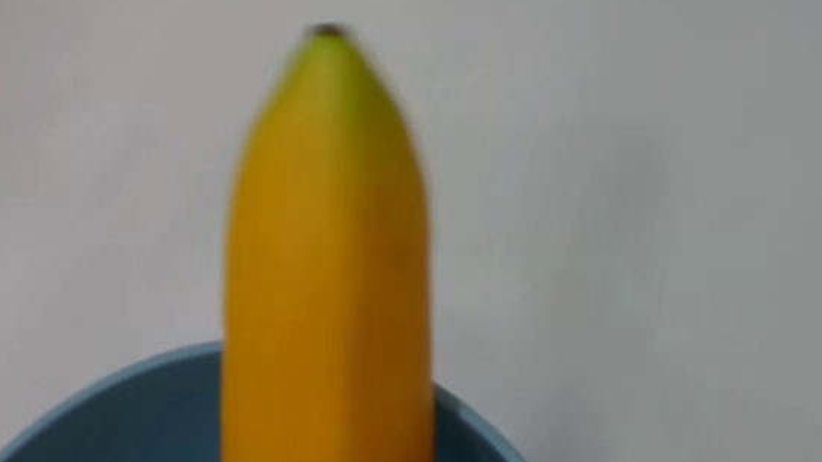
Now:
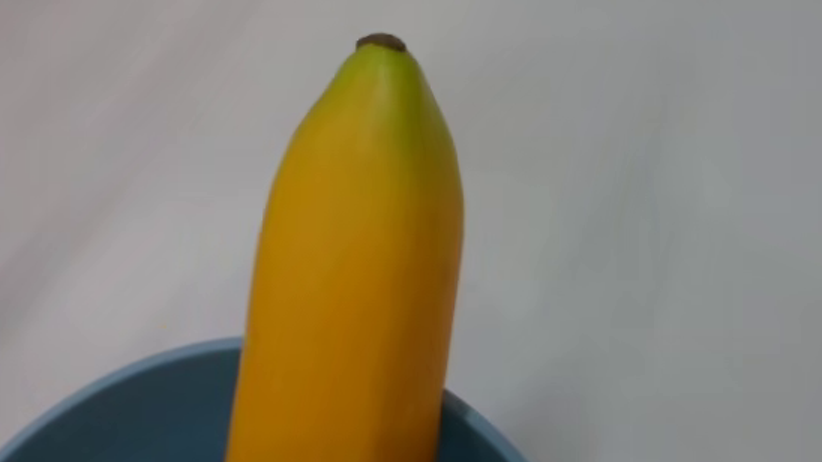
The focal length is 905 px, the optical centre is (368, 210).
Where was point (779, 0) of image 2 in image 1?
[557, 69]
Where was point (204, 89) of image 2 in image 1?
[61, 203]
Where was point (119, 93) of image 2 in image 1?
out of view
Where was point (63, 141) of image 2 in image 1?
out of view
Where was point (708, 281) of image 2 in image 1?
[503, 325]
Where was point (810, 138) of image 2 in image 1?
[584, 187]
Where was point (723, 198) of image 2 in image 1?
[514, 249]
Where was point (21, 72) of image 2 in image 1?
out of view
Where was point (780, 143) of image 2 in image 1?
[560, 194]
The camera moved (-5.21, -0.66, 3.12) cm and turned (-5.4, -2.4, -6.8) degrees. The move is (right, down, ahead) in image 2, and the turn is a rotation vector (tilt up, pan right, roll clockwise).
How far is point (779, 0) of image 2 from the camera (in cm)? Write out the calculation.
Match in image 1: (557, 69)
Lens distortion: small
With the camera's turn undone = (557, 69) rotated by (5.4, 2.4, 6.8) degrees = (622, 5)
Parallax in x = 622 - 779 = -157 px
Pixels from centre = 622 - 368 = 254 px
Depth = (focal length * move right - pixels from centre * move ahead) / parallax = (905 * (-5.21) - 254 * 3.12) / (-157) = (-4715.05 - 792.48) / (-157) = -5507.53 / (-157) = 35.1 cm
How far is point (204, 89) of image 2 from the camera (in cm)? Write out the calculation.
Match in image 1: (61, 203)
Lens distortion: small
With the camera's turn undone = (61, 203) rotated by (5.4, 2.4, 6.8) degrees = (109, 84)
Parallax in x = 109 - 204 = -95 px
Pixels from centre = 109 - 368 = -259 px
Depth = (focal length * move right - pixels from centre * move ahead) / parallax = (905 * (-5.21) - (-259) * 3.12) / (-95) = (-4715.05 - (-808.08)) / (-95) = -3906.97 / (-95) = 41.1 cm
